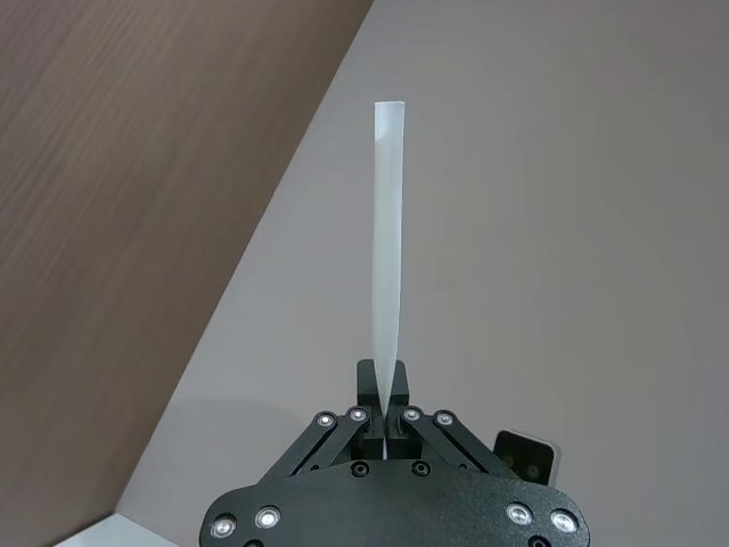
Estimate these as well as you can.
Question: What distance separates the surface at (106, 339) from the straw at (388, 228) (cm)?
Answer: 48.0 centimetres.

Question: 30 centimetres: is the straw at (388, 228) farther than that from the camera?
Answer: Nope.

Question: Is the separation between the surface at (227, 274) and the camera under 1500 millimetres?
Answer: Yep.

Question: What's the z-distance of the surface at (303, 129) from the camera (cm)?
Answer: 81.2 centimetres.

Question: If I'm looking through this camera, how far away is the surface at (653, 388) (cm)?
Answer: 64.1 centimetres.

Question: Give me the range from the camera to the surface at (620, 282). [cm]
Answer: 68.2 centimetres.

